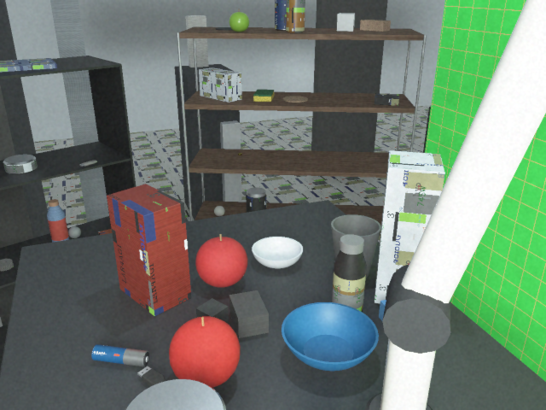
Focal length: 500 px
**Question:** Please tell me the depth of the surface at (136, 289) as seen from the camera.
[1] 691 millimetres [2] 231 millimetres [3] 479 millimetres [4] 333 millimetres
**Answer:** [1] 691 millimetres

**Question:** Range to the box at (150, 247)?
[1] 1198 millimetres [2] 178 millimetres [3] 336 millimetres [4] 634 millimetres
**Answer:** [4] 634 millimetres

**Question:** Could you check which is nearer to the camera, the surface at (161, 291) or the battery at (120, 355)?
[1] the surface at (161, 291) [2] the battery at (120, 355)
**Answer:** [2] the battery at (120, 355)

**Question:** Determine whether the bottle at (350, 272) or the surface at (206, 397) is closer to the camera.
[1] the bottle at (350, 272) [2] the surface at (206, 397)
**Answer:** [2] the surface at (206, 397)

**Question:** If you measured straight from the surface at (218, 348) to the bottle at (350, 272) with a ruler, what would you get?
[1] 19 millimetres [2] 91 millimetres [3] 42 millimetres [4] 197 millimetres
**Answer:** [4] 197 millimetres

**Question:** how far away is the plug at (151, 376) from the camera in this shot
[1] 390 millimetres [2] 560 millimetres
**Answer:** [2] 560 millimetres

